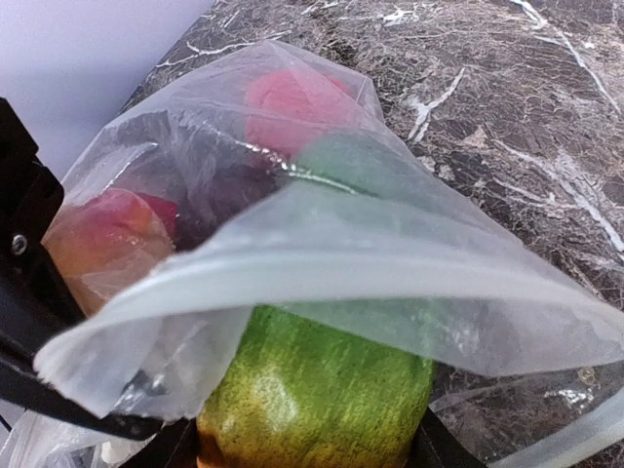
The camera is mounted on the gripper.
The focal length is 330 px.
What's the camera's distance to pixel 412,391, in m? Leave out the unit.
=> 0.063
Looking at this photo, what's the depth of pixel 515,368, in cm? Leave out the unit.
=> 11.8
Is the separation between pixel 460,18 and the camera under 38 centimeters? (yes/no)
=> Yes.
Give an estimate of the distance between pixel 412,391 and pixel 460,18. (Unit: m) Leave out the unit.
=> 0.267
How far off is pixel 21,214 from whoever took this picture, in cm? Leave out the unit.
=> 8.1
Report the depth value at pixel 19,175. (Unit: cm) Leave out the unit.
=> 8.1
